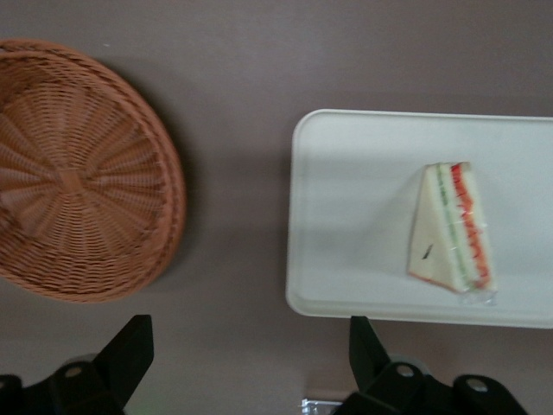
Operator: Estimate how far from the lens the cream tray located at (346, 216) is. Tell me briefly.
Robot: 41.0 centimeters.
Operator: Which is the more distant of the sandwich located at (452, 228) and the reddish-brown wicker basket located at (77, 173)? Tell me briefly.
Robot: Looks like the reddish-brown wicker basket.
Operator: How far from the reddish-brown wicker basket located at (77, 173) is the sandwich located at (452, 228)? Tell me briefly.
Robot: Straight line: 42.9 centimeters.
